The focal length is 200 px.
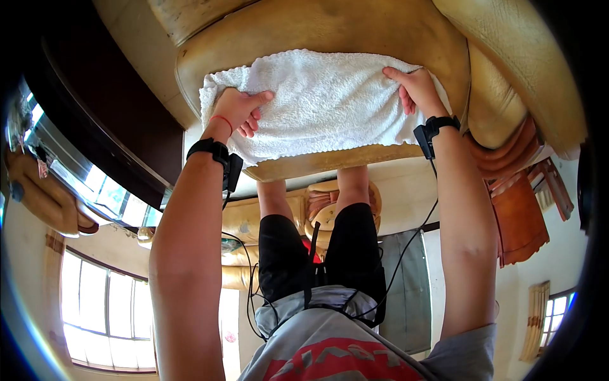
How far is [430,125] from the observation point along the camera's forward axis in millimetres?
269

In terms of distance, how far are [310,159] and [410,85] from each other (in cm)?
31.6

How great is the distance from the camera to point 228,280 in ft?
6.58

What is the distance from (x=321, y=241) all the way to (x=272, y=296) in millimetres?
648

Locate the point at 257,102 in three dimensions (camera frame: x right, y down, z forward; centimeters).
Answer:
(-7.7, -16.7, 34.9)

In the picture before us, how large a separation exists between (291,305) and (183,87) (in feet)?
1.96

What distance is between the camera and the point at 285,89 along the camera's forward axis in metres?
0.32

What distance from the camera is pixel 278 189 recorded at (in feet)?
2.50

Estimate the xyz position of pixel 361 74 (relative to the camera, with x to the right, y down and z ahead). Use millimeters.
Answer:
(114, -203, 291)

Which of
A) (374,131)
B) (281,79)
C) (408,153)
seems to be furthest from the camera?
(408,153)

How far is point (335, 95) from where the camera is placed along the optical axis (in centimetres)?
33.3

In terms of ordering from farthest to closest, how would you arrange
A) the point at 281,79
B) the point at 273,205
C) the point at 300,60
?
the point at 273,205 → the point at 281,79 → the point at 300,60

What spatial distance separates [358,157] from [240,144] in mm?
313

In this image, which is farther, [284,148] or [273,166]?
[273,166]

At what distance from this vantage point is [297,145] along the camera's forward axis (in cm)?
44.6

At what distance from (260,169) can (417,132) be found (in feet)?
1.38

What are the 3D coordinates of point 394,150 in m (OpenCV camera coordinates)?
(0.267, -0.105, 0.484)

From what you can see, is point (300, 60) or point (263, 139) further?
point (263, 139)

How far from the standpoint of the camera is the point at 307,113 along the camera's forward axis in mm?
370

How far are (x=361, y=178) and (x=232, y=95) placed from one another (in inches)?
21.07

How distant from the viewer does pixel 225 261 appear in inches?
80.47

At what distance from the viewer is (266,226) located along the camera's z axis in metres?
0.67

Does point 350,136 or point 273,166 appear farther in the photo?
point 273,166
